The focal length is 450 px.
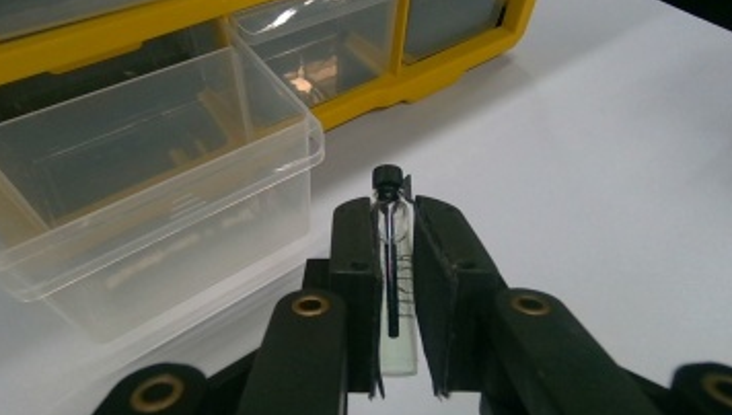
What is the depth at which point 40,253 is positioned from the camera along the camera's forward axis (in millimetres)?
131

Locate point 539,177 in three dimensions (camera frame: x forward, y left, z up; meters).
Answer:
(0.308, -0.118, 0.020)

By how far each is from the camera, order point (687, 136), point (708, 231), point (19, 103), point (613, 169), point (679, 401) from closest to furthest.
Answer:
1. point (679, 401)
2. point (19, 103)
3. point (708, 231)
4. point (613, 169)
5. point (687, 136)

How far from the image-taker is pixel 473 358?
7.9 centimetres

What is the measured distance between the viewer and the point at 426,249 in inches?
3.40

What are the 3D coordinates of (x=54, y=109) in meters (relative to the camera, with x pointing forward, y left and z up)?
(0.178, 0.129, 0.040)

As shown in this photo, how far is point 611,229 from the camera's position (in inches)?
11.24

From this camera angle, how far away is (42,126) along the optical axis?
179mm

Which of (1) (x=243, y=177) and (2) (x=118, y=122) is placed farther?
(2) (x=118, y=122)

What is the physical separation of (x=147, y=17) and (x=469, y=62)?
0.812 feet

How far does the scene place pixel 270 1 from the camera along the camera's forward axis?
221 mm

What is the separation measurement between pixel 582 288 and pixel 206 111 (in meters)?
0.232

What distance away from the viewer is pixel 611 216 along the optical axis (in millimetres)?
292

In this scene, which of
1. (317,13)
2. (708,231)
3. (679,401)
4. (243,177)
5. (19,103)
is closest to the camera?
(679,401)

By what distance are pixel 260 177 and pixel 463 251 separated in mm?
104

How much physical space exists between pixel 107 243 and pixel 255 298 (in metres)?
0.107

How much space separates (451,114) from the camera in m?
0.343

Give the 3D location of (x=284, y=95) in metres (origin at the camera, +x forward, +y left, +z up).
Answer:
(0.185, 0.034, 0.047)

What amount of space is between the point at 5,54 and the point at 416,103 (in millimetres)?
256

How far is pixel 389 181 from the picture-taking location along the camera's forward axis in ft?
0.319

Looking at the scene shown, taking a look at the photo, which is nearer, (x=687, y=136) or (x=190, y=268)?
(x=190, y=268)

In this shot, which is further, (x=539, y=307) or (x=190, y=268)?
(x=190, y=268)

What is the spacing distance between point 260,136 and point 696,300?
0.854 ft
